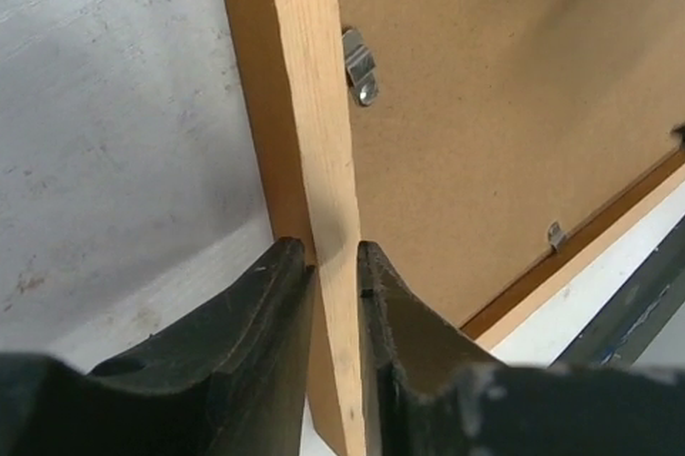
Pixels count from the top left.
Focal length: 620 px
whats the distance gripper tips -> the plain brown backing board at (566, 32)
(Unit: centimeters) 12 cm
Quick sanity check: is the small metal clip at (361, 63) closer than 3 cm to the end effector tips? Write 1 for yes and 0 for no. 0
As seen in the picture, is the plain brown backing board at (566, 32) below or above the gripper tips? above
